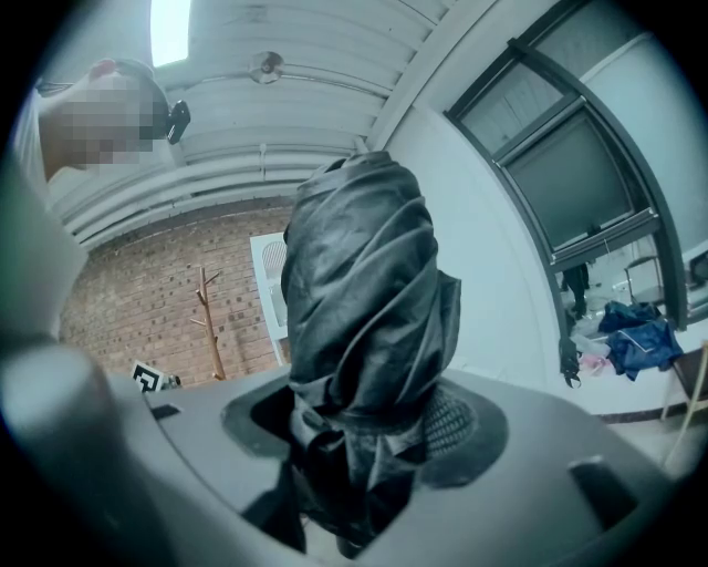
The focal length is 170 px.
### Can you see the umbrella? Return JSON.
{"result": true}

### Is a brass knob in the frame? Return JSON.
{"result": false}

